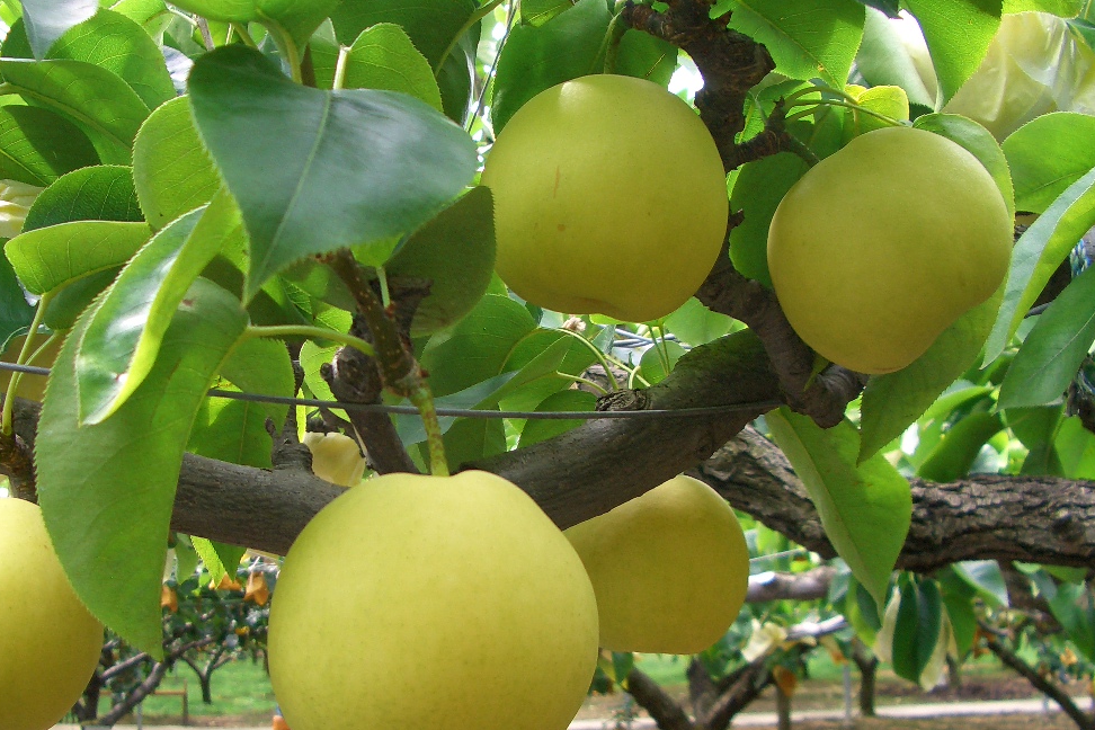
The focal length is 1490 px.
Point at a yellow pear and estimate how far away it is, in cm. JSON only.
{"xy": [433, 633], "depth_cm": 40.1}
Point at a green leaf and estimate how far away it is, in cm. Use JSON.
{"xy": [128, 468], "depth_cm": 44.2}
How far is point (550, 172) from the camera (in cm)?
48.4
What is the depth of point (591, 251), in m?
0.484
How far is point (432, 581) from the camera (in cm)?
40.4
